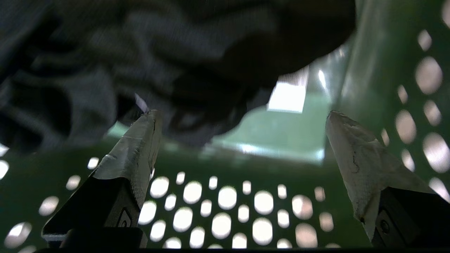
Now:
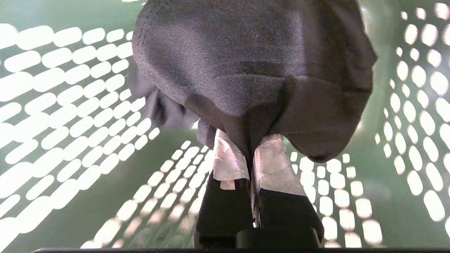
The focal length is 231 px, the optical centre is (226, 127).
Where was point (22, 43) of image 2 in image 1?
out of view
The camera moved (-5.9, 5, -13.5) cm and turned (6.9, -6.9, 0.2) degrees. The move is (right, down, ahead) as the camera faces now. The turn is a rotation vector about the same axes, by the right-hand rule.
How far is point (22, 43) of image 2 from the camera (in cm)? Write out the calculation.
In image 1: out of view, so can't triangulate
Depth by eye ≈ 20.5 cm
